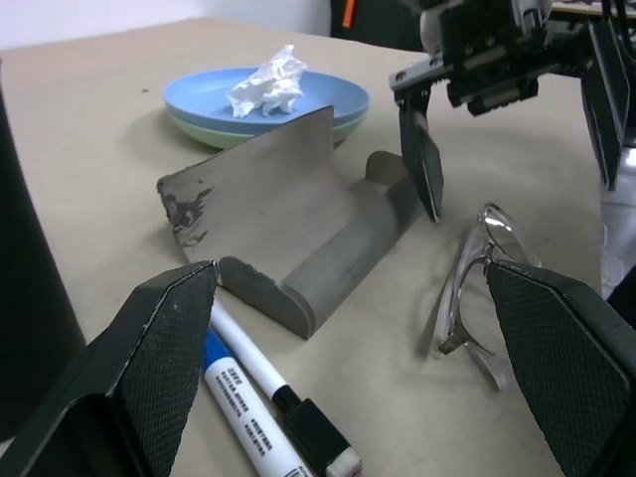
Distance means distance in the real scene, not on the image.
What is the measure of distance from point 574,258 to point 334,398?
0.164m

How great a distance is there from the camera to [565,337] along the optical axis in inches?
2.71

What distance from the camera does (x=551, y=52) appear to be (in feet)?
0.607

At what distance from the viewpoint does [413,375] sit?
15.2 centimetres

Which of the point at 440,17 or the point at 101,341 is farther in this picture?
the point at 440,17

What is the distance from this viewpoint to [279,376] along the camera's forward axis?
0.147 m

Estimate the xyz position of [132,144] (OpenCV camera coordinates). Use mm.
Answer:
(-150, -79, 311)

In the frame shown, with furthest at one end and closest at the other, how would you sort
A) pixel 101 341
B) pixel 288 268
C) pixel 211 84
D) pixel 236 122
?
pixel 211 84
pixel 236 122
pixel 288 268
pixel 101 341

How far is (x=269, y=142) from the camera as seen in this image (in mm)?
210

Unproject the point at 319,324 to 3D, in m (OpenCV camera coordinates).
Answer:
(0.000, 0.035, 0.167)

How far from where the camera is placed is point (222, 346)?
0.157 meters

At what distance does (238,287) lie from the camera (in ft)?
0.586

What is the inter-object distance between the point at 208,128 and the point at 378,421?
0.228 metres

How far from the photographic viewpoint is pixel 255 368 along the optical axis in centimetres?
14.8

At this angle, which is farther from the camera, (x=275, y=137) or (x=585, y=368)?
(x=275, y=137)

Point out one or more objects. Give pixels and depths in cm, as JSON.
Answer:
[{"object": "green plate", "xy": [211, 137], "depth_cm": 28.5}, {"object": "light blue plate", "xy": [198, 95], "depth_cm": 36.2}]

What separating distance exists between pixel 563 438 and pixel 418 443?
69mm

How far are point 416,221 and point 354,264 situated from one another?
0.067 meters
